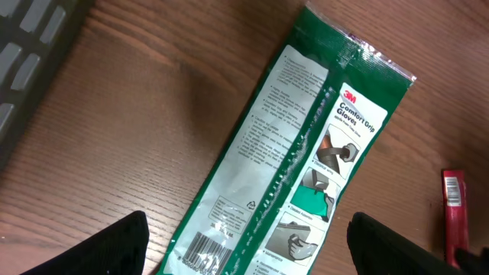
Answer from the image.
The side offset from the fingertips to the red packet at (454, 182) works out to 24 centimeters to the right.
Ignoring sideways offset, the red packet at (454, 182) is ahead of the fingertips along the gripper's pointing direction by 17 centimeters.
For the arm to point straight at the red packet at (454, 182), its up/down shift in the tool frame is 10 centimeters down.
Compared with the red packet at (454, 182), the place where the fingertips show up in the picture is lower.
